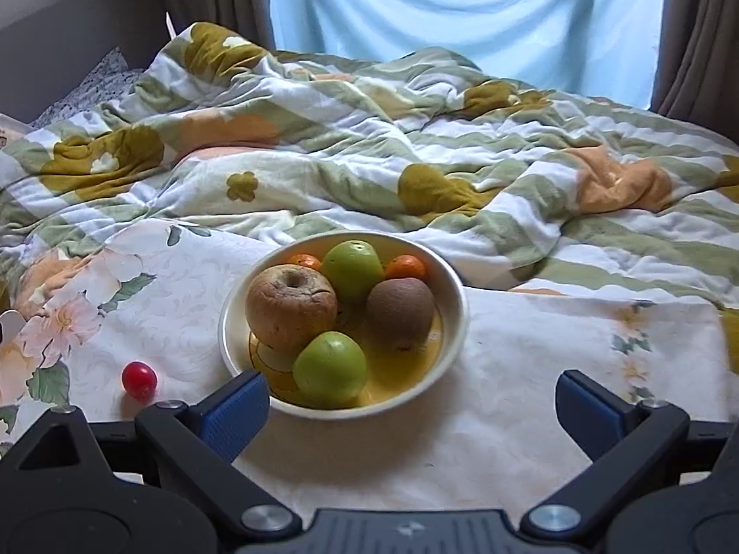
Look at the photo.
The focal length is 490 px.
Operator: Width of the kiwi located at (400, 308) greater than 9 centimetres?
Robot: no
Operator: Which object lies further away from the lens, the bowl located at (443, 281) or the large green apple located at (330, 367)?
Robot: the bowl
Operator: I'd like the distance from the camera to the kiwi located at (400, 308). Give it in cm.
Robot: 35.9 centimetres
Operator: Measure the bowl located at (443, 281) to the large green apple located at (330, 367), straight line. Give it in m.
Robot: 0.127 metres
